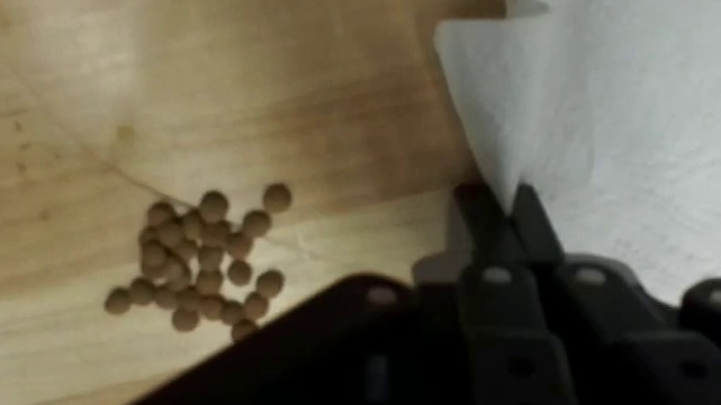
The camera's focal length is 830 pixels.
pixel column 480, row 39 camera distance: 16.5 centimeters
pixel column 610, row 196 camera distance: 17.7 centimeters
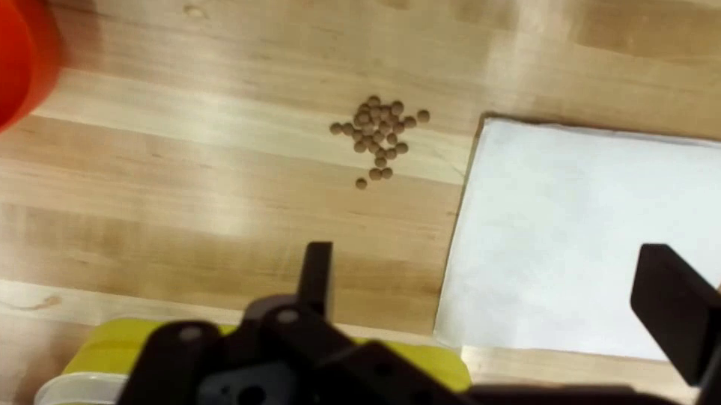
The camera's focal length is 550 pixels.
pixel column 113, row 395 camera distance: 28.2 centimeters
the paper @ column 595, row 238 camera distance: 29.8 centimeters
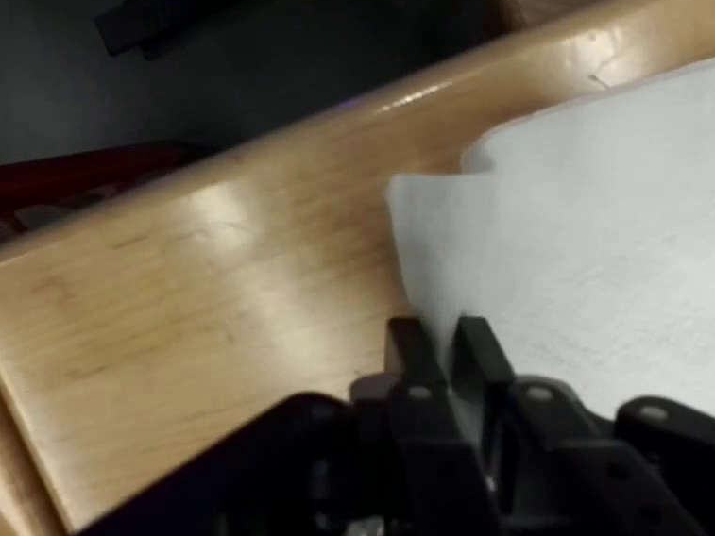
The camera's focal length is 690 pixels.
the worktop @ column 165, row 332 camera distance: 21.1 centimeters
the white paper sheet @ column 713, row 240 camera distance: 18.2 centimeters
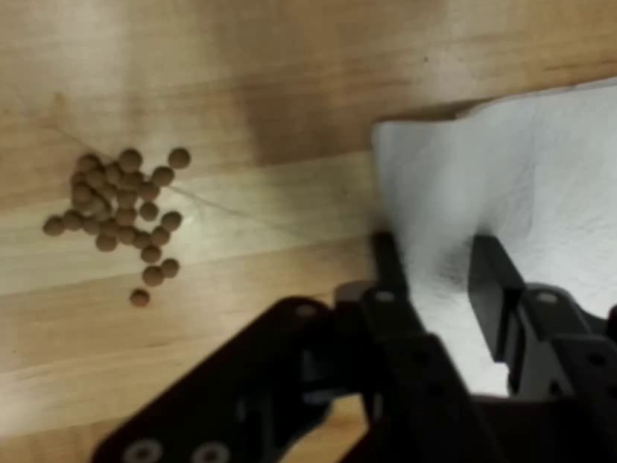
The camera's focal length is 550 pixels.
pixel column 232, row 300 camera distance: 18.0 centimeters
pixel column 488, row 274 camera distance: 15.5 centimeters
